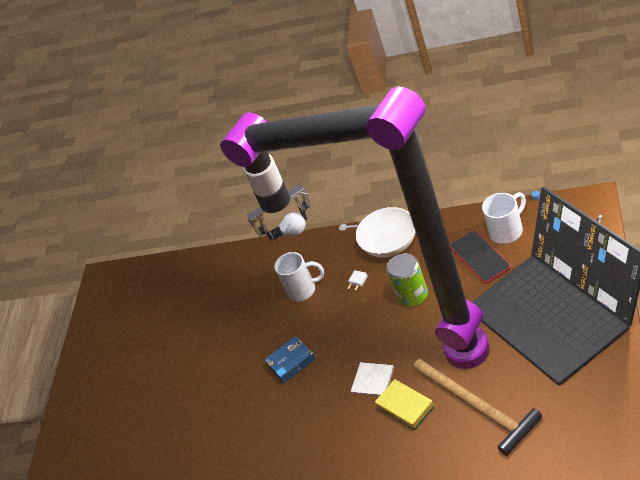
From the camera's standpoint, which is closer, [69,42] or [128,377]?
[128,377]

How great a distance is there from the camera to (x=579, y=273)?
2345 millimetres

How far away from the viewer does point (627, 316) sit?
7.407ft

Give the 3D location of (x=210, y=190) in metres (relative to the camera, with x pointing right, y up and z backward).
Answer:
(-0.404, 0.183, -3.976)

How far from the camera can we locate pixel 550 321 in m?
2.329

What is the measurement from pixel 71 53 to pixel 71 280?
1.459 metres

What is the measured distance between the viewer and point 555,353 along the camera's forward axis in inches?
89.41

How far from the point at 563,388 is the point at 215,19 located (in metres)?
2.990

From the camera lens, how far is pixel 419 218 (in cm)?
201.3

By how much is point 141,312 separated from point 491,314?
898 mm

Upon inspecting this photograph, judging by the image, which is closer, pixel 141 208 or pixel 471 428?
pixel 471 428

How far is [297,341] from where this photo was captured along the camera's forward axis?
247.8 cm

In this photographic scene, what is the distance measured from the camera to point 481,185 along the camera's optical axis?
359.2 centimetres

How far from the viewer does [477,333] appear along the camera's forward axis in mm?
2336

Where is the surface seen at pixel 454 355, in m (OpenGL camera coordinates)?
(0.289, -0.248, -2.314)

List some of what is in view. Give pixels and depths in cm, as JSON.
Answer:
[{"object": "mug", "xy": [297, 276], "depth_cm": 253.8}, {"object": "bulb", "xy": [289, 226], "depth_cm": 234.1}]

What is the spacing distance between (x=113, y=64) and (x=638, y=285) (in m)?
3.103

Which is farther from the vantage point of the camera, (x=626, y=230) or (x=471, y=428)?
(x=626, y=230)
